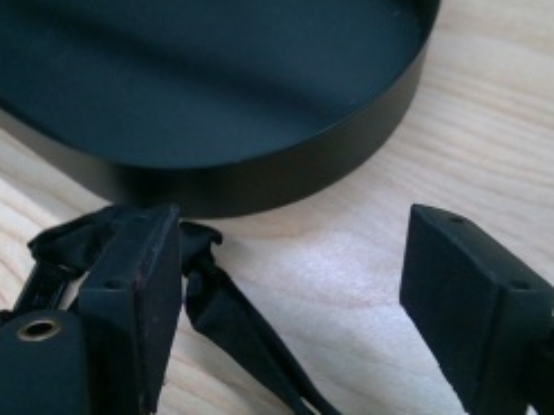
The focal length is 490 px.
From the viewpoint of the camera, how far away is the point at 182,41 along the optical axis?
7.53 inches

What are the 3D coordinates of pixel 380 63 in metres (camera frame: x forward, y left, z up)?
(0.179, -0.037, 0.051)

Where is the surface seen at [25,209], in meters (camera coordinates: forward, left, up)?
(0.160, 0.085, -0.001)

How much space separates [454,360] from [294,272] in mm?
65

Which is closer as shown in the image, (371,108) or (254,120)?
(371,108)

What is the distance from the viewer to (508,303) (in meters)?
0.072

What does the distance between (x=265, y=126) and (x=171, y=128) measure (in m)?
0.033

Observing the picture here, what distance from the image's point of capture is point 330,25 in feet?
0.623

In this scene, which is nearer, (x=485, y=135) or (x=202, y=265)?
(x=202, y=265)

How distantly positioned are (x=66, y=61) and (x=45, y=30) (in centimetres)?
2.3

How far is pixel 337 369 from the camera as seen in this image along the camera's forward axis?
0.129m

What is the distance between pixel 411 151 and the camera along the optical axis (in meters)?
0.162

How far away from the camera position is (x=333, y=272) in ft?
0.467

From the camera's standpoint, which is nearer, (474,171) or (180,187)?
(180,187)

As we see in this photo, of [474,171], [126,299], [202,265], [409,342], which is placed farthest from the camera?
[474,171]

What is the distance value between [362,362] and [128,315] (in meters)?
0.079

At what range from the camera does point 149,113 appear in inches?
6.88

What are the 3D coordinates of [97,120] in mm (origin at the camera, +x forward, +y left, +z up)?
(175, 65, 32)

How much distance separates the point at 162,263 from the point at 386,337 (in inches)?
2.87

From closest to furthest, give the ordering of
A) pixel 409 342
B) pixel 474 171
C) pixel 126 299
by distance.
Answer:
1. pixel 126 299
2. pixel 409 342
3. pixel 474 171

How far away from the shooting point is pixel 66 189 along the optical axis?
0.163m

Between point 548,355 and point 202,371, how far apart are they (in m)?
0.087

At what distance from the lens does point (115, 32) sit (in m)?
0.197
